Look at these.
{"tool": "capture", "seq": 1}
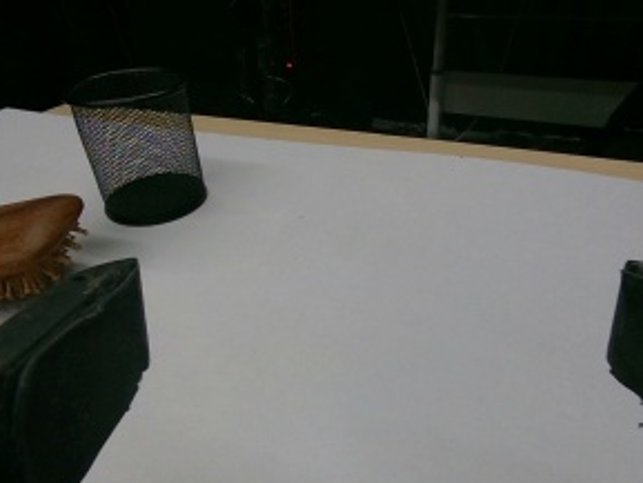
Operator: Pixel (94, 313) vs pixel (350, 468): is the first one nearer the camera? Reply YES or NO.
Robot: YES
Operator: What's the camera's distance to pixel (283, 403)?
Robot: Measured from the camera, pixel (283, 403) is 22.9cm away.
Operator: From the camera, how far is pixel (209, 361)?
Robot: Pixel (209, 361) appears at a camera distance of 25.4cm.
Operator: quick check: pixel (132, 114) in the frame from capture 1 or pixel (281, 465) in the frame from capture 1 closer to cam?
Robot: Pixel (132, 114) in the frame from capture 1 and pixel (281, 465) in the frame from capture 1 differ in depth, and the closer of them is pixel (281, 465) in the frame from capture 1.
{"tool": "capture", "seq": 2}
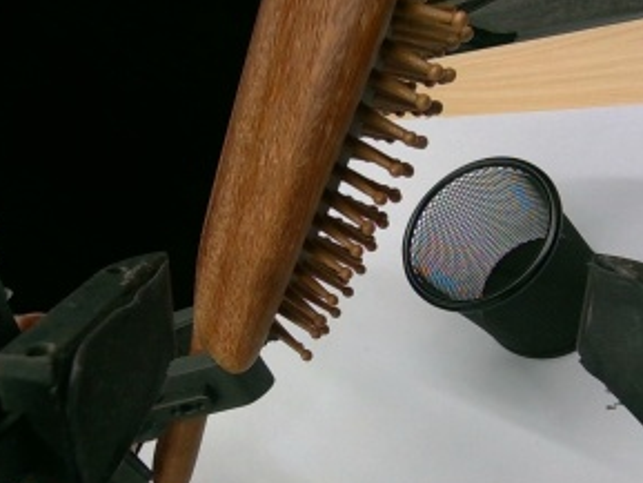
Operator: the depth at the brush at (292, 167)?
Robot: The range from the camera to the brush at (292, 167) is 10.9cm.
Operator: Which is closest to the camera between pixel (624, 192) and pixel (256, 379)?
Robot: Comparing pixel (624, 192) with pixel (256, 379), the nearer to the camera is pixel (256, 379).
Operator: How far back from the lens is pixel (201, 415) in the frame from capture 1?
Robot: Relative to the camera, pixel (201, 415) in the frame from capture 1 sits at a depth of 22.6cm.
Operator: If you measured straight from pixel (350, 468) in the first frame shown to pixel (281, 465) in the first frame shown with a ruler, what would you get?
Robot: Measured in 3D, the distance from pixel (350, 468) in the first frame shown to pixel (281, 465) in the first frame shown is 2.9cm.
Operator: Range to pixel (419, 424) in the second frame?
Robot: The depth of pixel (419, 424) in the second frame is 33.0cm.
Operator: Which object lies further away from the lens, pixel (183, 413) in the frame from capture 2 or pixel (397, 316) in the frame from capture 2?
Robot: Of pixel (183, 413) in the frame from capture 2 and pixel (397, 316) in the frame from capture 2, the more distant from the viewpoint is pixel (397, 316) in the frame from capture 2.
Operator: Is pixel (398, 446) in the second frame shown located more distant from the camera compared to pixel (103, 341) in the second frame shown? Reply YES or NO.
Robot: YES
